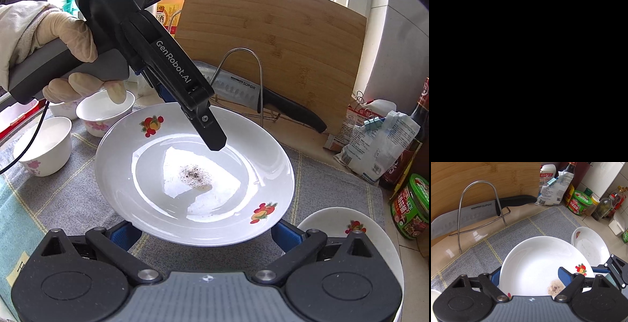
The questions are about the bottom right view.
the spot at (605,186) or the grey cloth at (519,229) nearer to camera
grey cloth at (519,229)
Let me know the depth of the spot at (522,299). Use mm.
58
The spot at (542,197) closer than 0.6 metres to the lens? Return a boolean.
True
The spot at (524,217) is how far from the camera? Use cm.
31.6
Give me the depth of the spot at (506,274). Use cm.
13.0
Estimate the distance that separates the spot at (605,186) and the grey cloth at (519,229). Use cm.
46.4
